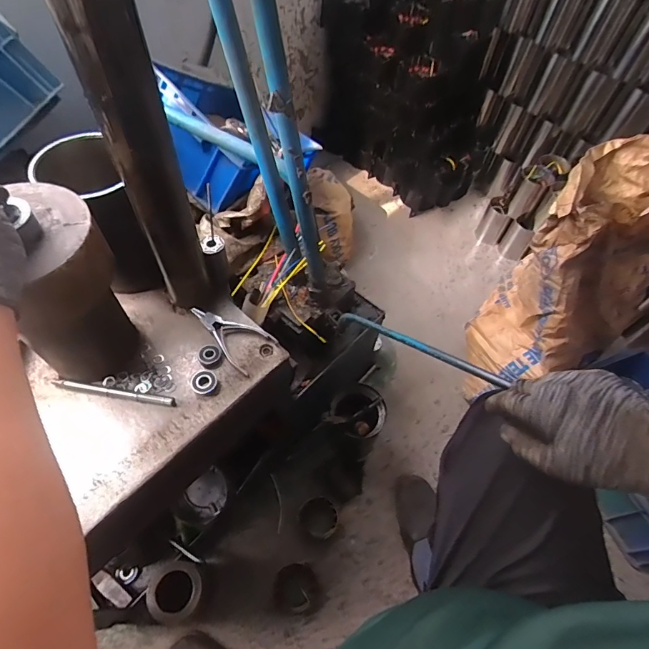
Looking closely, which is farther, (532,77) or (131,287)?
(532,77)

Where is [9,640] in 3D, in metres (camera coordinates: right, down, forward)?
(-0.147, 0.147, 0.190)

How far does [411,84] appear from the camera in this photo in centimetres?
120.3

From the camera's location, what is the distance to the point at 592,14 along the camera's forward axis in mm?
1122

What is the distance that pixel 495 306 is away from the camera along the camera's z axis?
1.02 metres

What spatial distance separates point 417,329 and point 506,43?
0.92 m

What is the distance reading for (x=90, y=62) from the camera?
33.7cm

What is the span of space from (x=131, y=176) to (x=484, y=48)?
1.29 meters

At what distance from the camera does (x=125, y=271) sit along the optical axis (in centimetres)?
61.8

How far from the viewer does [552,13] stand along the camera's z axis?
3.805ft

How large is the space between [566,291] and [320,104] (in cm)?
113.9

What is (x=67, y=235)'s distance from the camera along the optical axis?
1.315 feet

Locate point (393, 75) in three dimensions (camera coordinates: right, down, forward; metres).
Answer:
(0.214, -0.774, 1.265)

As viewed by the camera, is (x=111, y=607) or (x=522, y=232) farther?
(x=522, y=232)

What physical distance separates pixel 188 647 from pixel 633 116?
1724 mm

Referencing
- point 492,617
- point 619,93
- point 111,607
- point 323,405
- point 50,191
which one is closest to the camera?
point 492,617

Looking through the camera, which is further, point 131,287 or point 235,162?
point 235,162

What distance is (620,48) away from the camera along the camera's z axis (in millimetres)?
1155

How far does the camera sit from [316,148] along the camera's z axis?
1047mm

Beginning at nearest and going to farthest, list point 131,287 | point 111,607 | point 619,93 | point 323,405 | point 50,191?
point 50,191
point 131,287
point 111,607
point 323,405
point 619,93

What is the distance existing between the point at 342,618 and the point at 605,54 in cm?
159.0

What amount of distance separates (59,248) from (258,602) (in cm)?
74.4

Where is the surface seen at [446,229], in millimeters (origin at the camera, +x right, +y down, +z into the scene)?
(405, -315, 1353)
